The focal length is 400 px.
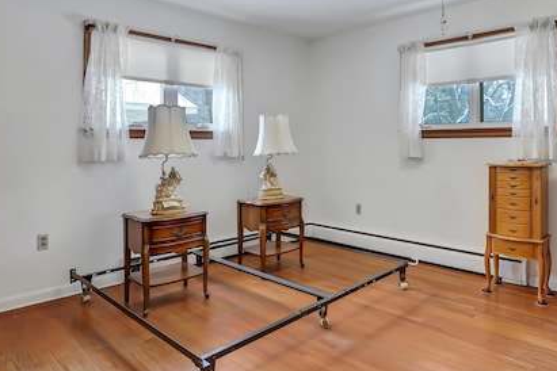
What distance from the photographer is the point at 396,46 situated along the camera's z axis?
3873mm

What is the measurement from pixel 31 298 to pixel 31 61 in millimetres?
1700

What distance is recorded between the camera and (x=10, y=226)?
314cm

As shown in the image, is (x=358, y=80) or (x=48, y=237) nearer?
(x=48, y=237)

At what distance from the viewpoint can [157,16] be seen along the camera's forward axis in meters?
3.63

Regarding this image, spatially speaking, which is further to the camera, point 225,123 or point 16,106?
point 225,123

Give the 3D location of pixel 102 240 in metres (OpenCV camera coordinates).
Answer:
(-1.39, 0.42, 3.53)

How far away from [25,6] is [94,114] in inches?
33.9

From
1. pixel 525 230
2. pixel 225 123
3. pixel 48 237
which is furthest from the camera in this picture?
pixel 225 123

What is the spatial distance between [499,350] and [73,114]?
11.0 ft

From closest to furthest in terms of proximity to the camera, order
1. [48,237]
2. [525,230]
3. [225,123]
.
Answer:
[525,230]
[48,237]
[225,123]

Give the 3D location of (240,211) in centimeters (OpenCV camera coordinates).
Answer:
(-33, 23, 386)

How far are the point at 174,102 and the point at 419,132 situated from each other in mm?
2332

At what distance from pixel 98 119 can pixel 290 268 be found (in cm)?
203

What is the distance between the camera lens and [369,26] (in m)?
4.11

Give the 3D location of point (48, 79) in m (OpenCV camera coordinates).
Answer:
(-1.67, -0.80, 3.19)

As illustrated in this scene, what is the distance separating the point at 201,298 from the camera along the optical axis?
10.4ft

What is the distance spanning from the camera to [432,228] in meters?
3.74

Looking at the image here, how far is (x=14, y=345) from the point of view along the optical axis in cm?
262

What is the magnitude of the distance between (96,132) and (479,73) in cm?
319

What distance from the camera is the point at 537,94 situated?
9.36 feet

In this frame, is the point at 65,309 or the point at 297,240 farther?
the point at 297,240

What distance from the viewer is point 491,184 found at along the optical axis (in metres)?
2.95
